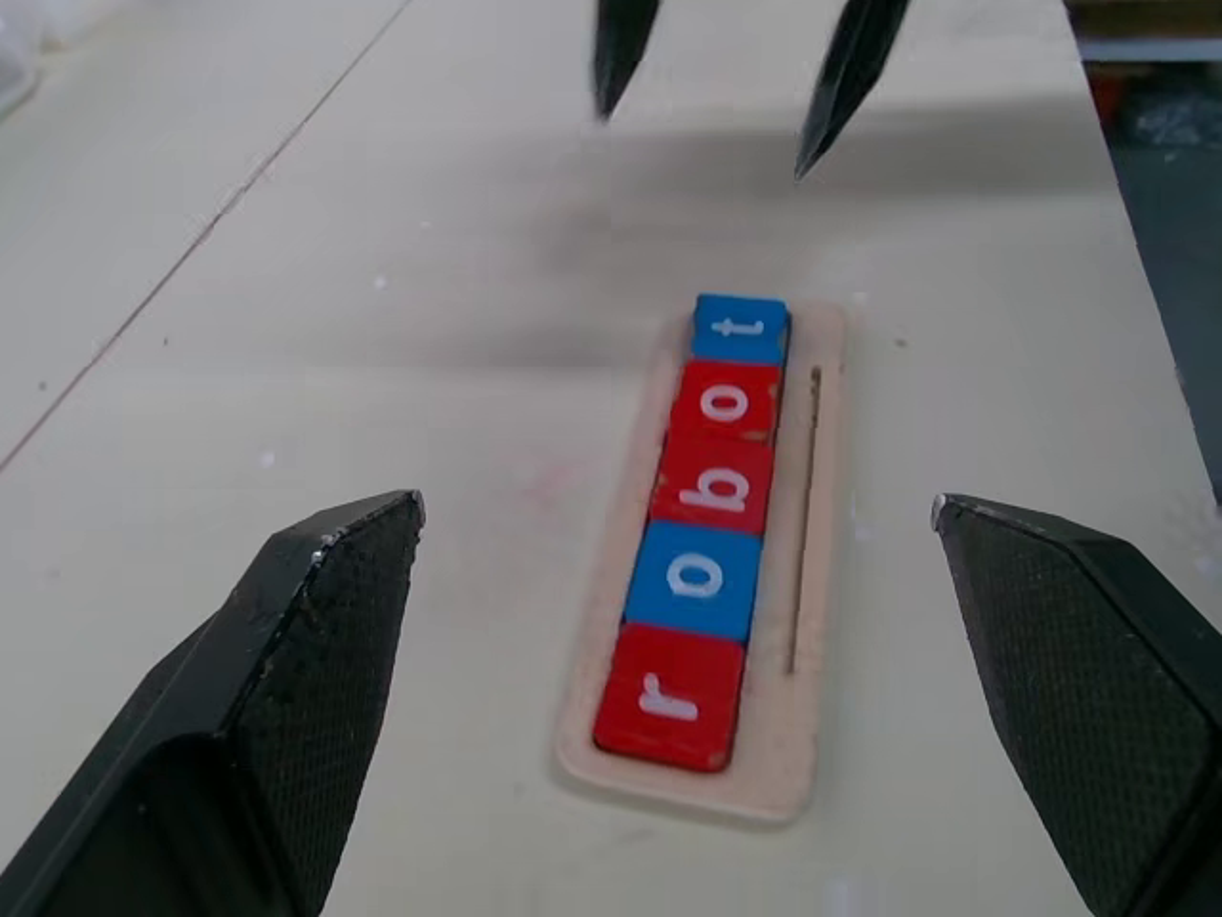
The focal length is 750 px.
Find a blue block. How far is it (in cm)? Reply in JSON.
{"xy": [694, 577], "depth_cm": 19.3}
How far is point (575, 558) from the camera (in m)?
0.206
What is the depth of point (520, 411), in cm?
24.2
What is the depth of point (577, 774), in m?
0.169
